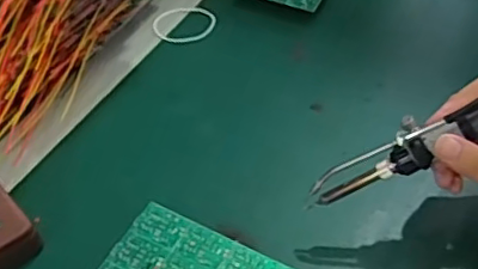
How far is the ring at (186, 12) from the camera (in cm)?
59.8
